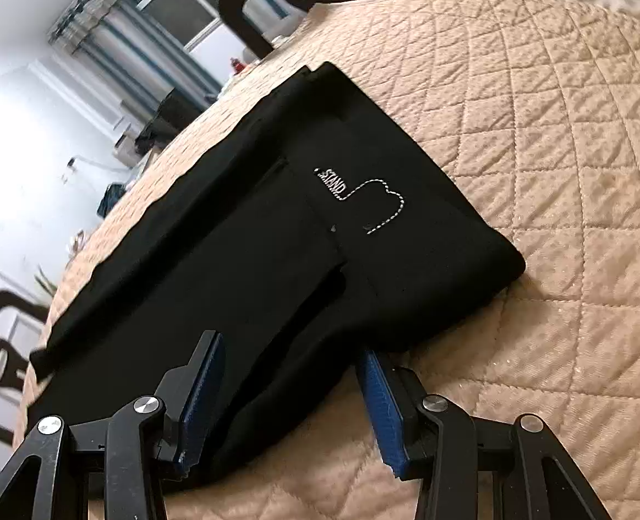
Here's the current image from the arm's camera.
Looking at this photo, is the pants located at [290, 259] farther from the camera than pixel [308, 24]? -> no
What's the distance from my viewpoint to pixel [316, 424]? Tell me briefly. -> Around 122 mm.
Depth check: which is nearer the camera, pixel [501, 439] or pixel [390, 334]? Tell me briefly. -> Pixel [501, 439] is closest.
depth from camera for pixel [470, 54]
Tell me briefly. -> I'd say 193 mm.
What depth does the camera see pixel [252, 103] at? Tell me briefly. -> Estimated at 424 mm.
I need to know: is pixel [329, 509] over 50 mm from the camera? -> yes
Measure the pants located at [290, 259] to pixel [390, 334], straight line. Tell me briefly. -> It comes to 70 mm.
